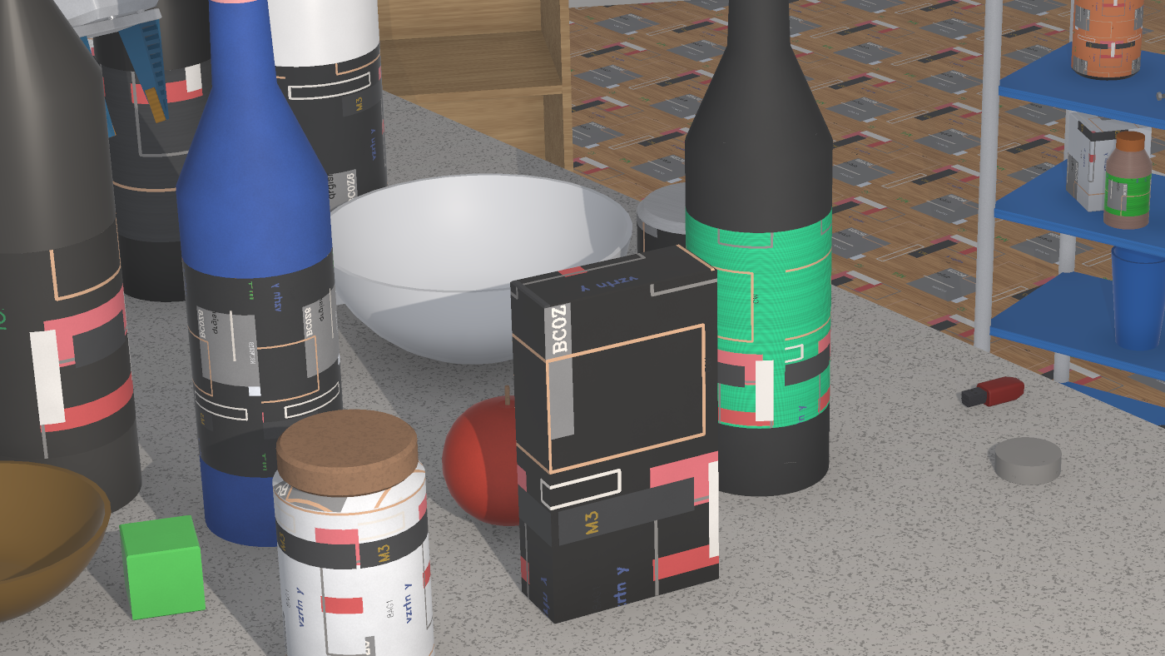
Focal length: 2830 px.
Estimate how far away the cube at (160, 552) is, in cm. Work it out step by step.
Real size ≈ 4.8 cm
Opposite edges: (156, 519), (169, 614)
Apparent size = √((169 − 156)² + (614 − 519)²) = 96 px
Distance = focal length × real size / apparent size = 2830 × 4.8 / 96 = 141.5 cm
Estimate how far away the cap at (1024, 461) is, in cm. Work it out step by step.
Real size ≈ 3.5 cm
Opposite edges: (994, 461), (1060, 461)
Apparent size = 1060 − 994 = 66 px
Distance = focal length × real size / apparent size = 2830 × 3.5 / 66 = 150.1 cm
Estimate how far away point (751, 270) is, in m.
1.44
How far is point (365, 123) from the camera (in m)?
1.71
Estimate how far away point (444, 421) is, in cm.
158.9
